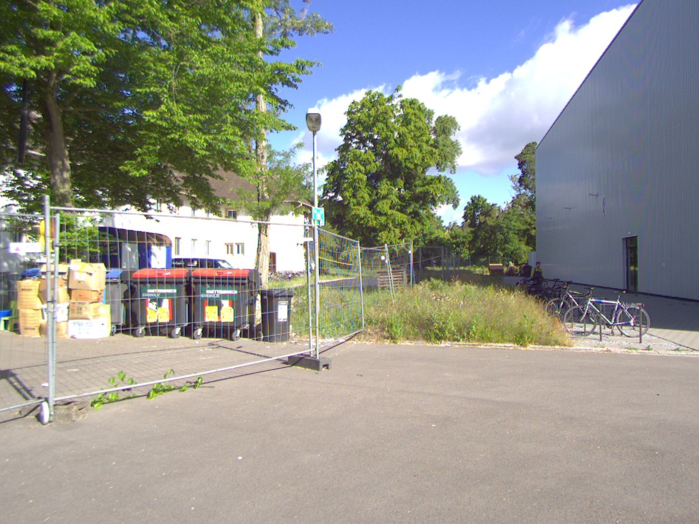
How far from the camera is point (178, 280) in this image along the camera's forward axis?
33.2ft

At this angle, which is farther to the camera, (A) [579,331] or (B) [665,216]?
(B) [665,216]

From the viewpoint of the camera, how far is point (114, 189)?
15322 mm

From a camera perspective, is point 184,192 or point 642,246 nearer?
point 184,192

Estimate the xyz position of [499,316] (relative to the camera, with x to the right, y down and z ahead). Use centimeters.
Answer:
(308, 107, 1031)

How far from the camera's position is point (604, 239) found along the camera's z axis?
31.0m

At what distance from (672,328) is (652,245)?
1419 centimetres

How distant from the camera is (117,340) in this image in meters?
9.18

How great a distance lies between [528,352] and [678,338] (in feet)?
12.9

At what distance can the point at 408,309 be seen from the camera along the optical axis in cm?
1083

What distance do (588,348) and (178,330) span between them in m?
8.31

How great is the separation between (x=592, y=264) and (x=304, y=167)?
77.7 ft

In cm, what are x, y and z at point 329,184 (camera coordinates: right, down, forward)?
(-217, -807, 5292)

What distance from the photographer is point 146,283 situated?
10281mm

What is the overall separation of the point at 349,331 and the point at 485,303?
3.17m

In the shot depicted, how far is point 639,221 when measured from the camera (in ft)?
83.6

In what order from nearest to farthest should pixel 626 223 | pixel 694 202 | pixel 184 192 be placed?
1. pixel 184 192
2. pixel 694 202
3. pixel 626 223

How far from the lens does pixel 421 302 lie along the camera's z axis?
11.4m

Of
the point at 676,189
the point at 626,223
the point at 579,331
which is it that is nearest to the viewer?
the point at 579,331

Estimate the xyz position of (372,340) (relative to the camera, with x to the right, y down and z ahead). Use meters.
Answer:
(0.44, 1.50, 9.80)

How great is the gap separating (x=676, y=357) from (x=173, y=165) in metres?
11.6

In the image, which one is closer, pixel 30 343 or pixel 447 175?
pixel 30 343

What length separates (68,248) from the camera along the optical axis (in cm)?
1216
